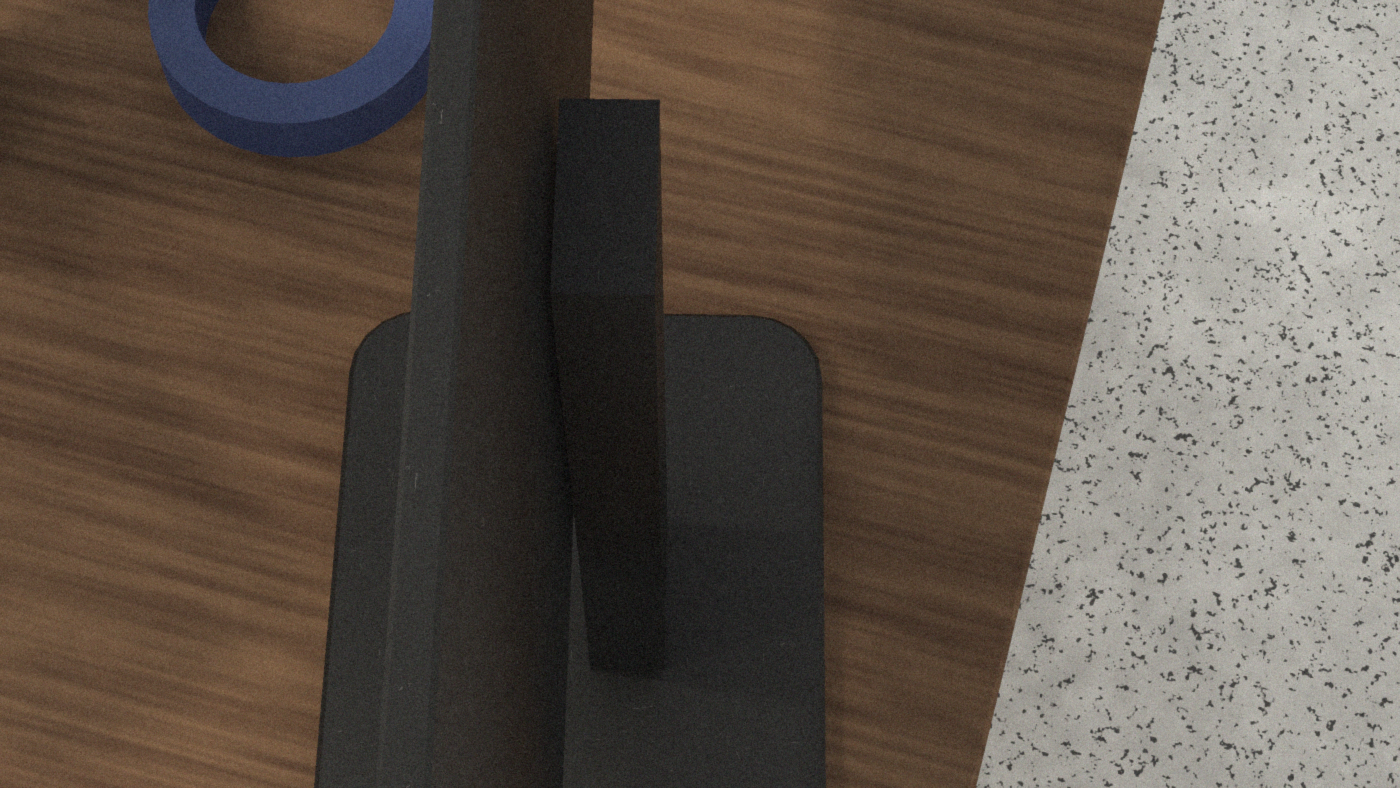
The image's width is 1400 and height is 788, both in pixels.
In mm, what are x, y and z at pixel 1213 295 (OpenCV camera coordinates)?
(368, -71, 1742)

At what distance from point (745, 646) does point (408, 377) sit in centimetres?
46.2

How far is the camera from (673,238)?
0.91m

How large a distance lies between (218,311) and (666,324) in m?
0.17

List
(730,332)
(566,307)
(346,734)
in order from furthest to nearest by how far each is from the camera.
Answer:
(730,332) > (346,734) > (566,307)

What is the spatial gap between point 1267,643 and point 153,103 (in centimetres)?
95.3

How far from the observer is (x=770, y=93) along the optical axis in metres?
0.94

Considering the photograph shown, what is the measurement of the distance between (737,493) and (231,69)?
0.25 m

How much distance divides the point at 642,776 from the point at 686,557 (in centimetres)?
8.0

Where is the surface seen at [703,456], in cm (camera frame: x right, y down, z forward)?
(0.1, 2.2, 85.8)

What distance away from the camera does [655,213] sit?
1.936ft

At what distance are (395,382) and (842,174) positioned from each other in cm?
18.8

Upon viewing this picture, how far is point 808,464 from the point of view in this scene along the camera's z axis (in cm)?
85.7

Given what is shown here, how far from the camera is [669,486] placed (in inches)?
33.59

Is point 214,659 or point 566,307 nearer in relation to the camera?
point 566,307

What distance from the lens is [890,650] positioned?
0.84 m

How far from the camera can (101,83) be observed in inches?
36.86

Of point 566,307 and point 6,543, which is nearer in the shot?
point 566,307

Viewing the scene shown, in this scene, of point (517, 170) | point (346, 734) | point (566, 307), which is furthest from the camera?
point (346, 734)

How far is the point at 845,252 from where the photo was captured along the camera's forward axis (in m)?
0.91

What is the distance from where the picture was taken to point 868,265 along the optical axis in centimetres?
90.3

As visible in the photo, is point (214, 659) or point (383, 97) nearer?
point (214, 659)

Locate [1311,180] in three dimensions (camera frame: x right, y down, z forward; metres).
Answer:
(0.449, -0.157, 1.784)
